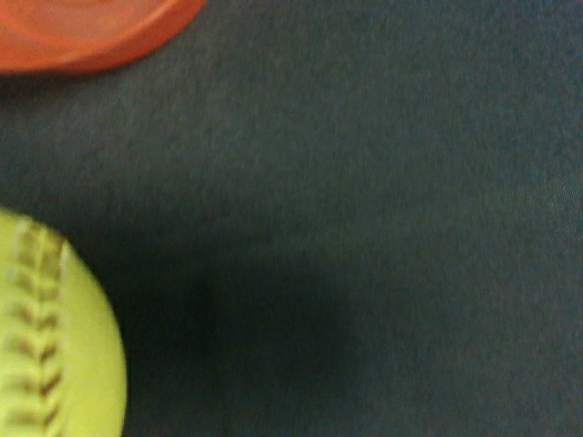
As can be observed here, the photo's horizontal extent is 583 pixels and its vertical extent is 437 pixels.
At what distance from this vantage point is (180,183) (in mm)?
174

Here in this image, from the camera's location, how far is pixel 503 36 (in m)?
0.173

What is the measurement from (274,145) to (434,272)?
0.064m

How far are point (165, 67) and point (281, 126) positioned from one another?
0.133 feet

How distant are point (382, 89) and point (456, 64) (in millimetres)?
24

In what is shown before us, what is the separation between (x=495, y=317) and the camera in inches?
6.81

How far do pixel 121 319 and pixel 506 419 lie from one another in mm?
123

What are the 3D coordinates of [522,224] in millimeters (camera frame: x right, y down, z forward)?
(71, 2, 173)

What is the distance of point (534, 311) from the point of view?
0.173m

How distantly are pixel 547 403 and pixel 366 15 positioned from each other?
0.133 m

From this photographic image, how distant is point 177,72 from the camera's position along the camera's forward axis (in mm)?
174

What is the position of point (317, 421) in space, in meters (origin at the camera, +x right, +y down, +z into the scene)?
(0.008, 0.063, 0.173)

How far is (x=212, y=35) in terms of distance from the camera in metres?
0.174

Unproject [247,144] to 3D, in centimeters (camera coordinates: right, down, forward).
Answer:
(-1.4, -2.4, 17.4)

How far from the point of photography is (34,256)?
4.59 inches

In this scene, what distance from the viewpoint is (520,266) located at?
6.81 inches

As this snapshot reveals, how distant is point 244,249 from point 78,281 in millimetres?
58

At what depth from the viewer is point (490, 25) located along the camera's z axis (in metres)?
0.173
